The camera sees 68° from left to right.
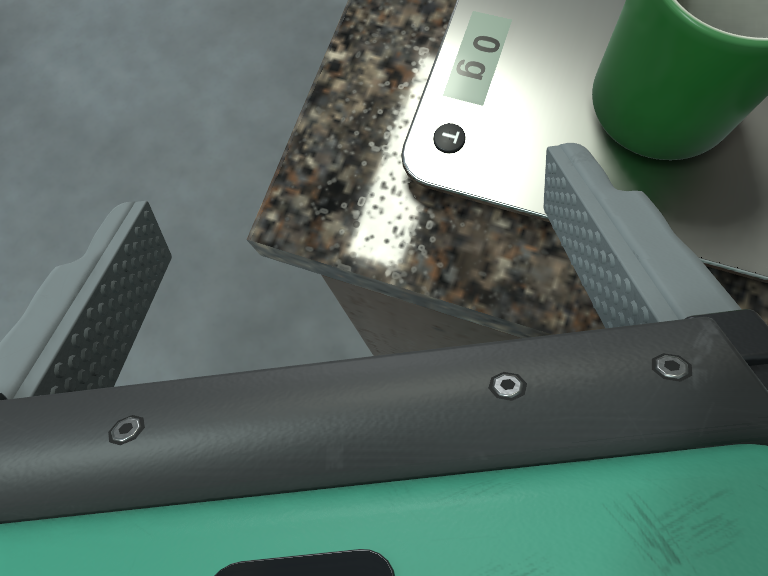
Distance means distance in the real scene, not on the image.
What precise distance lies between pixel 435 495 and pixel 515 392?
0.69 inches

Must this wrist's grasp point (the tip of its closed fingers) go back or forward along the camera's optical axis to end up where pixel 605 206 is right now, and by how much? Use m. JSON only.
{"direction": "back", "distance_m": 0.038}

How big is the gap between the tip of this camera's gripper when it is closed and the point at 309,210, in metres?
0.17

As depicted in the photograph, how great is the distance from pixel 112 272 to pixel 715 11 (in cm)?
30.9

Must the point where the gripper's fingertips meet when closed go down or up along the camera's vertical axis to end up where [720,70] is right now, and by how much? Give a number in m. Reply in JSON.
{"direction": "up", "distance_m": 0.063}

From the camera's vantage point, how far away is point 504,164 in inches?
12.17

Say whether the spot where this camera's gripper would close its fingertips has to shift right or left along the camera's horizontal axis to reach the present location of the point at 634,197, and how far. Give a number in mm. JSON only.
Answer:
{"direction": "right", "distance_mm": 66}

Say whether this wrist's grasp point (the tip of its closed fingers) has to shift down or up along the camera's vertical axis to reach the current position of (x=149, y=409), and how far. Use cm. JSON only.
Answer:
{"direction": "down", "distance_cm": 4.1}

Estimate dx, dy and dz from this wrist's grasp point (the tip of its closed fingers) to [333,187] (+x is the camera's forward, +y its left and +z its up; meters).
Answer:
(0.171, 0.020, 0.035)

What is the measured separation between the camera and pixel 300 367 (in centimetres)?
8.0

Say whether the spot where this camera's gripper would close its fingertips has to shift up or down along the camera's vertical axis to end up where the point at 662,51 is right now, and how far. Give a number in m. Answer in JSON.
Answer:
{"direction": "up", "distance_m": 0.074}

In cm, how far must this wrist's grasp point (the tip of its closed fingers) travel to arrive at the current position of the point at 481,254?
16.6

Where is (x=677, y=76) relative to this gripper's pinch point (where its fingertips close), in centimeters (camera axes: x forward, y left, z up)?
(7.7, -13.4, 6.5)

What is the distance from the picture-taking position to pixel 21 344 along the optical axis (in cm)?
11.3

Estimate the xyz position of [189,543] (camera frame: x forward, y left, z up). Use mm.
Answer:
(60, 21, -27)

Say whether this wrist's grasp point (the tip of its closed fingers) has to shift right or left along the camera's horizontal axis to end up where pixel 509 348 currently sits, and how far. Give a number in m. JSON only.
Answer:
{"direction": "right", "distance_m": 0.027}

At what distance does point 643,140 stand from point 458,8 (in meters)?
0.14

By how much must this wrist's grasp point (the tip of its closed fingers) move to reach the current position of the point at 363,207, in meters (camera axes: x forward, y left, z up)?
(0.166, 0.002, 0.023)

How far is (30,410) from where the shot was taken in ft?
0.26

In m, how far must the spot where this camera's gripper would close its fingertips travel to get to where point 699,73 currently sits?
0.17
